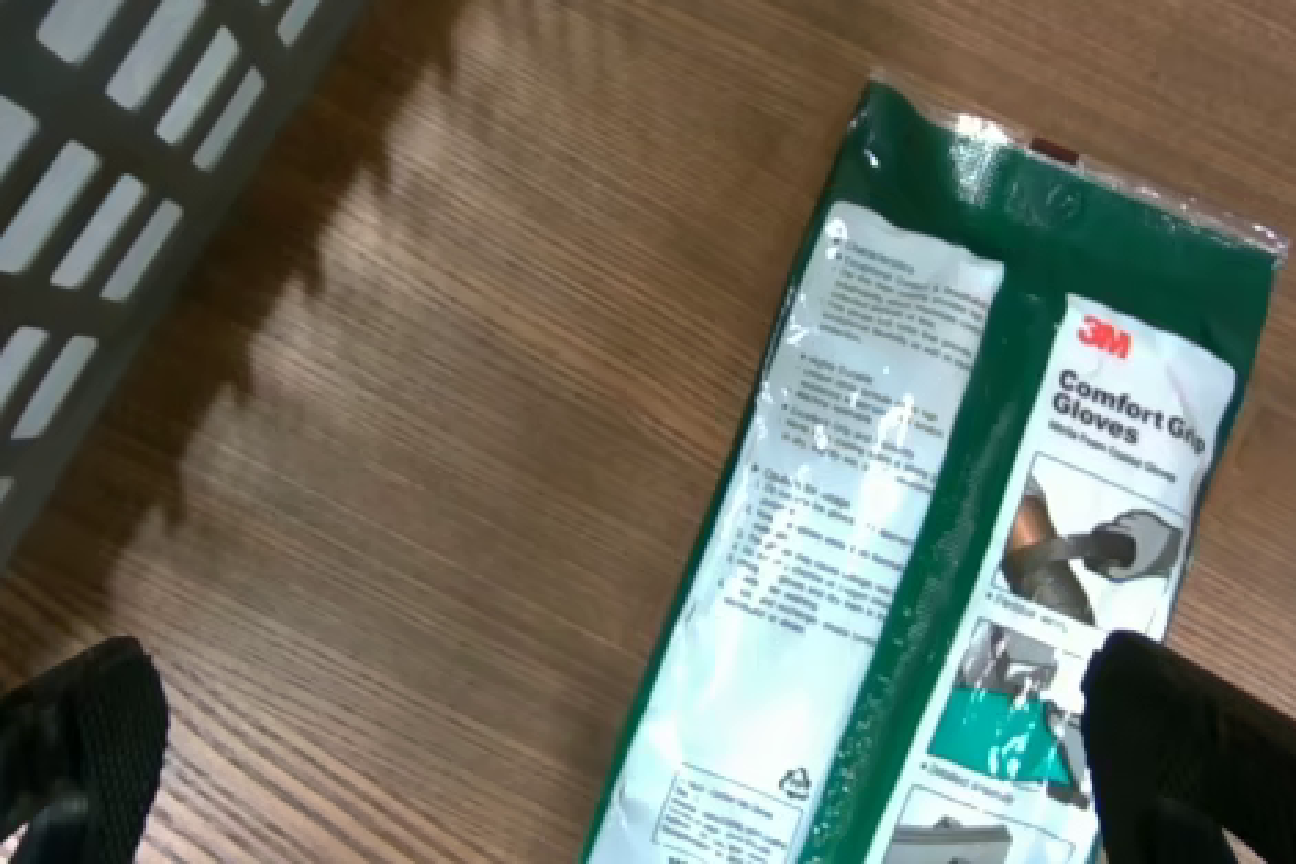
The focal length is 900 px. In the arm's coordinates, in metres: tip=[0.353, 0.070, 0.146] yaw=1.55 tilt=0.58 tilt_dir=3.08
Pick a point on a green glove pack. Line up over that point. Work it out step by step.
Green glove pack: pixel (997, 397)
Spot straight below the gripper: (608, 558)
Error right in the picture ≈ 0.106 m
Error up in the picture ≈ 0.045 m
Picture right, in the arm's axes = (cos(yaw), sin(yaw)) = (cos(1.55), sin(1.55)) = (0.021, 1.000)
Picture up, in the arm's axes = (-sin(yaw), cos(yaw)) = (-1.000, 0.021)
Move = error right × picture right + error up × picture up = 0.106 × (0.021, 1.000) + 0.045 × (-1.000, 0.021) = (-0.043, 0.107) m
New position = tip + move = (0.353, 0.070) + (-0.043, 0.107) = (0.310, 0.177) m
Distance to move = √((-0.043)² + 0.107²) = 0.115 m
Already lined up (within 0.02 m)? 0.115 ≥ 0.02, so no
